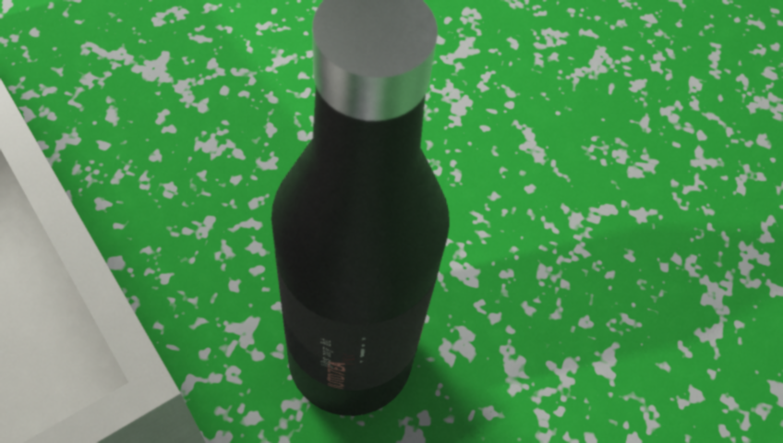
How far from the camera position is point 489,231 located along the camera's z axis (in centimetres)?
44.0

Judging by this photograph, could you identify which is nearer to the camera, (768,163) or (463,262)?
(463,262)

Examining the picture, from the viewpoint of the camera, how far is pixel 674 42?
512 millimetres

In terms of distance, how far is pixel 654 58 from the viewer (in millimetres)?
504

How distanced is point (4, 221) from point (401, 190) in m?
0.266

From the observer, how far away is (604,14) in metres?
0.519

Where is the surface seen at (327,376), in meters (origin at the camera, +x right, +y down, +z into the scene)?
(-0.026, 0.063, 0.342)

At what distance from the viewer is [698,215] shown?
453 millimetres

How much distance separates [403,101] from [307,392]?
209mm

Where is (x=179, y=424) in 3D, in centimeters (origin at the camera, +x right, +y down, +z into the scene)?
(-7.3, 7.0, 28.9)

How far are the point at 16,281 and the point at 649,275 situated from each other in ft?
1.039

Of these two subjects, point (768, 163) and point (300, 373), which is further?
point (768, 163)

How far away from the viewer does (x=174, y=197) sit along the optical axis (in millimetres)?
437

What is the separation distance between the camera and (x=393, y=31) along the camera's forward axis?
20.0 cm

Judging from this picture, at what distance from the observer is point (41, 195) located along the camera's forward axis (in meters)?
0.297

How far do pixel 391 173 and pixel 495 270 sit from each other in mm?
208

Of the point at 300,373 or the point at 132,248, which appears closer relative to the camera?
the point at 300,373
